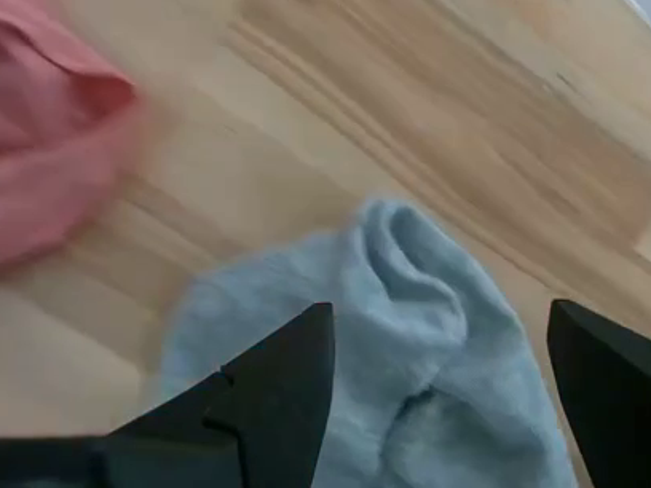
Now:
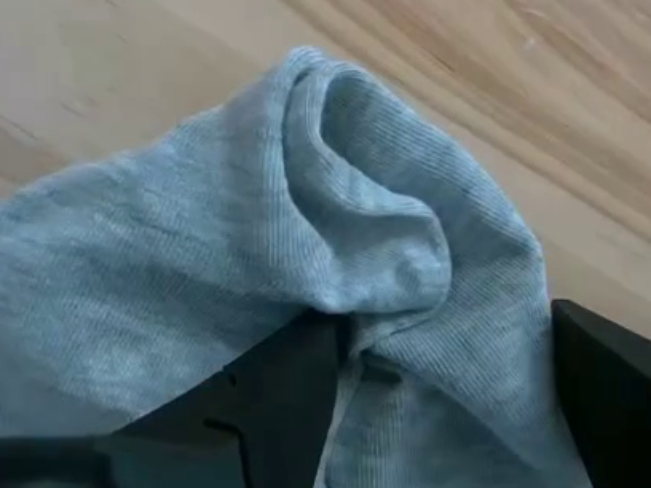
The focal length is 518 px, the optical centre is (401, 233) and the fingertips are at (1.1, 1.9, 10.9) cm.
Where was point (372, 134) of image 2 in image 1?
[419, 245]
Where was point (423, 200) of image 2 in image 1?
[452, 289]
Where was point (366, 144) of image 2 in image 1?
[416, 251]
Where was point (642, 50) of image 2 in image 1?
[603, 199]
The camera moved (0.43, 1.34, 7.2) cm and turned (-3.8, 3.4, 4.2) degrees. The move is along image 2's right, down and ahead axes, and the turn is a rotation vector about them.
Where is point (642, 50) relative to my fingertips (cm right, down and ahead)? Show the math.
Match in image 1: (603, 199)
Lens distortion: small
With the camera's turn undone = (603, 199) rotated by (3.8, -3.4, -4.2) degrees = (566, 152)
Disparity in y = 152 - 50 = 102 px
Pixels from centre = 152 - 233 = -81 px
Depth = (focal length * move down - pixels from centre * move ahead) / disparity = (518 * 1.34 - (-81) * 7.2) / 102 = (694.12 - (-583.2)) / 102 = 1277.32 / 102 = 12.5 cm
Right of the camera = (x - centre x) * depth / focal length = (642 - 401) * 12.5 / 518 = 5.8 cm
Down from the camera = (y - centre y) * depth / focal length = (50 - 233) * 12.5 / 518 = -4.4 cm
From the fingertips = (right, down, depth) - fingertips = (5.8, -4.4, 12.5) - (1.1, 1.9, 10.9) = (4.7, -6.3, 1.6) cm
Would the fingertips close on that exact spot? no
